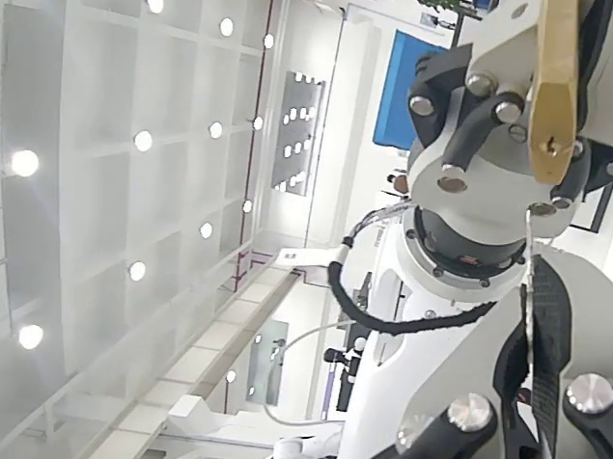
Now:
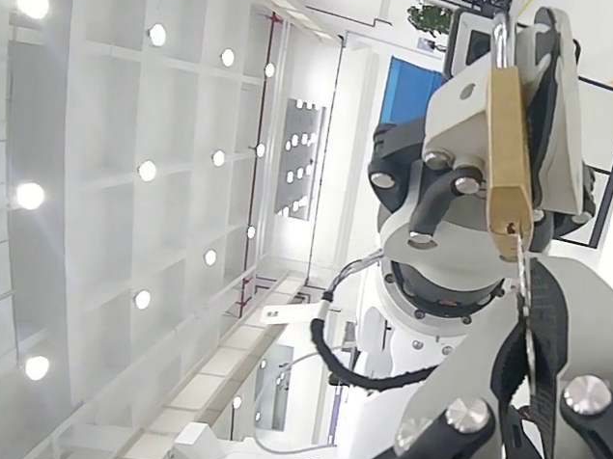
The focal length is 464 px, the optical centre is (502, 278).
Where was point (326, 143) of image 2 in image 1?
[325, 118]
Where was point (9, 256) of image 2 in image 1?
[3, 223]
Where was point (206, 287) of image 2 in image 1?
[201, 261]
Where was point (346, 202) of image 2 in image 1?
[344, 178]
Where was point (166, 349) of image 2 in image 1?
[161, 322]
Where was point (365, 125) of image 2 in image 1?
[365, 101]
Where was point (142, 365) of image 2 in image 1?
[136, 337]
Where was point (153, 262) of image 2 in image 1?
[149, 234]
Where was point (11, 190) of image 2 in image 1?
[5, 156]
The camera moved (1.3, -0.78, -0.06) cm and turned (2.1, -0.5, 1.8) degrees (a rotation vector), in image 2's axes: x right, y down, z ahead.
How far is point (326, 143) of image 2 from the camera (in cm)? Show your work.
Match in image 1: (325, 118)
Lens distortion: small
Corrected for the turn = (325, 118) rotated by (-2.1, 0.5, -1.8) degrees = (327, 143)
Disparity in x = 327 − 326 = 1 px, too small to triangulate
Depth ≈ 602.9 cm
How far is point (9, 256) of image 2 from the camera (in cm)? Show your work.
Match in image 1: (3, 223)
Lens distortion: too large to triangulate
Depth ≈ 294.5 cm
